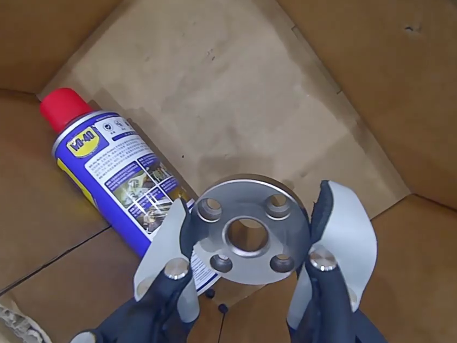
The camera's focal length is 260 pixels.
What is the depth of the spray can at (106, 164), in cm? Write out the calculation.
True span ≈ 5.9 cm
Opposite edges: (80, 188), (139, 136)
Apparent span = √((139 - 80)² + (188 - 136)²) = 79 px
Depth = focal length × true span / apparent span = 260 × 5.9 / 79 = 19.4 cm
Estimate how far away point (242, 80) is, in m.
0.219
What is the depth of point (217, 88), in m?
0.223
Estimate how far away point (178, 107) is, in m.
0.230
